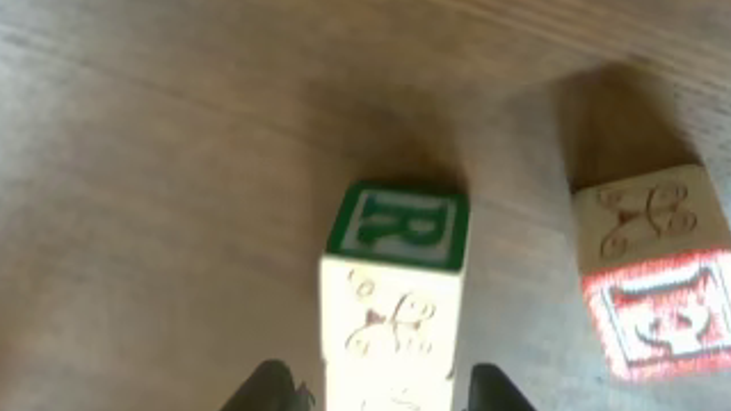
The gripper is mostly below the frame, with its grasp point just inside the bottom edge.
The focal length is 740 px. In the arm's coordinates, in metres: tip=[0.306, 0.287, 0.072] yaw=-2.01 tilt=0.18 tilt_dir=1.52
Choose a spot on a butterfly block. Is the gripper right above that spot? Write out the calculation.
Butterfly block: at (663, 281)
Where the gripper would land: (437, 110)
Offset right in the picture ≈ 0.048 m
Offset up in the picture ≈ -0.018 m
Picture right, in the arm's axes = (cos(yaw), sin(yaw)) = (cos(-2.01), sin(-2.01)) = (-0.425, -0.905)
Picture up, in the arm's axes = (-sin(yaw), cos(yaw)) = (0.905, -0.425)
Move = offset right × picture right + offset up × picture up = 0.048 × (-0.425, -0.905) + (-0.018) × (0.905, -0.425) = (-0.037, -0.036) m
New position = tip + move = (0.306, 0.287) + (-0.037, -0.036) = (0.269, 0.251) m
Length of the move = √((-0.037)² + (-0.036)²) = 0.052 m
Lined up (within 0.02 m)? 0.052 ≥ 0.02, so no
